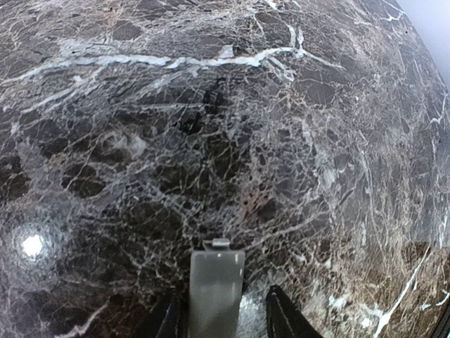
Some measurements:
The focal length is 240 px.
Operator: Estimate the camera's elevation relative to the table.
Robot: 10.6 cm
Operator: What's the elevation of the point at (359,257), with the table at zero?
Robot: 0.0 cm
